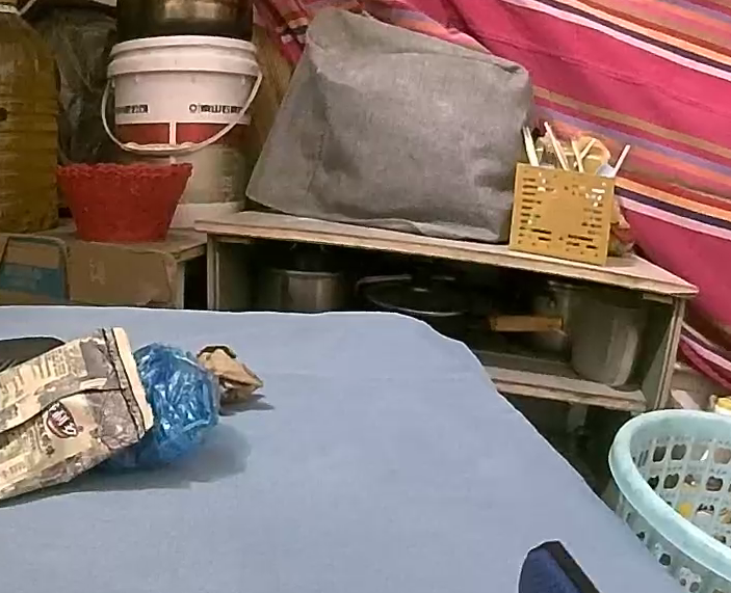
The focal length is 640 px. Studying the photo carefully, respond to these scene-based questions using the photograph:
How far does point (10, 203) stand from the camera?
102.2 cm

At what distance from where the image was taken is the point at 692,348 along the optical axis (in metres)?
1.298

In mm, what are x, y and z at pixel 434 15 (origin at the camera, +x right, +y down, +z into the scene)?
(161, -587, 1253)

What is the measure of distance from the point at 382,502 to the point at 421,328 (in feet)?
1.206

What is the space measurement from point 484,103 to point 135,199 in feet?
1.890

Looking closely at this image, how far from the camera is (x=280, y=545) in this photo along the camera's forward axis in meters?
0.287

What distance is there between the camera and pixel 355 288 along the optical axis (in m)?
1.121

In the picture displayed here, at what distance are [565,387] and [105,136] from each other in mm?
991

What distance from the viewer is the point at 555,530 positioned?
319 mm

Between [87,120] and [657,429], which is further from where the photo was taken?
[87,120]

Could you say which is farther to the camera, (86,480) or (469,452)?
(469,452)

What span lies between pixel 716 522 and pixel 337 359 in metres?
0.369

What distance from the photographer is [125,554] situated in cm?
26.3

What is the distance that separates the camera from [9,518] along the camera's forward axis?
0.273 m

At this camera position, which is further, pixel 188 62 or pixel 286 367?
pixel 188 62

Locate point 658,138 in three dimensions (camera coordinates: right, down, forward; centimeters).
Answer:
(60.2, -32.8, 118.6)

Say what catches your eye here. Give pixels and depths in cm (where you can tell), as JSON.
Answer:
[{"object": "small brown scrap", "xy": [229, 369]}, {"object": "blue plastic bag", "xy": [177, 408], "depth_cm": 33.1}]

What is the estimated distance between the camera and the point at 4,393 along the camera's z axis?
324 mm
